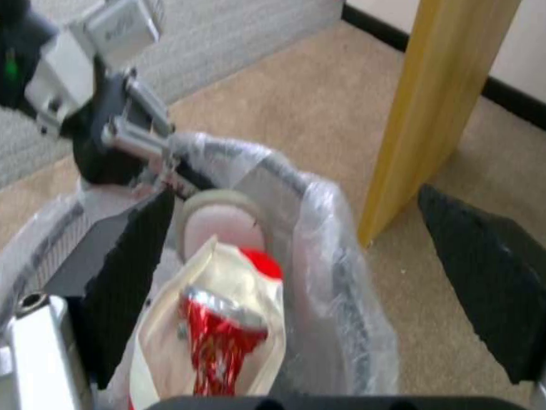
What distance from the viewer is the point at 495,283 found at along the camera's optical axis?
8.4 centimetres

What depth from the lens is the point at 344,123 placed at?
700 mm

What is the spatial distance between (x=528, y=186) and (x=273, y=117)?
544mm

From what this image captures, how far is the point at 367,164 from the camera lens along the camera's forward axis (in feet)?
2.08

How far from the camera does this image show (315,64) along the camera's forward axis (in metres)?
0.82

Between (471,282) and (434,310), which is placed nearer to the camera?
(471,282)

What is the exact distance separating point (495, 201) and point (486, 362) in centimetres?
26.5

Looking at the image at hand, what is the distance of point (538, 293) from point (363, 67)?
830 mm

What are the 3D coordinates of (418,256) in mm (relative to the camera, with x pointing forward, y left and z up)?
(522, -252, -67)

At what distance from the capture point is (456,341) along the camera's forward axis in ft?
1.47

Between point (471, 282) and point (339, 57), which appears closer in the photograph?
point (471, 282)

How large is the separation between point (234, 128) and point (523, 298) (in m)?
0.65

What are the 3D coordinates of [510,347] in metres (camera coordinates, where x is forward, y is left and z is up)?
(0.080, -0.063, -0.028)

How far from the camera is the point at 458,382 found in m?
0.42

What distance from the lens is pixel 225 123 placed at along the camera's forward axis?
27.30 inches

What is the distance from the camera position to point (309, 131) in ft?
2.24

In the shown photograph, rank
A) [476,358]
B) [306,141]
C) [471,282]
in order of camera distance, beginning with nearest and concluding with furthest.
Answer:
[471,282] < [476,358] < [306,141]

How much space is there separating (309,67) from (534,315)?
2.621ft

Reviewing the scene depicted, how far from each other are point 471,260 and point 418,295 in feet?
1.44

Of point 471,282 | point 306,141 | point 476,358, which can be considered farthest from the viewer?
point 306,141

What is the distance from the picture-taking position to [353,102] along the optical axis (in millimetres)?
741

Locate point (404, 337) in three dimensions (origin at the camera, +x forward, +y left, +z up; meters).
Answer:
(0.450, -0.195, -0.148)
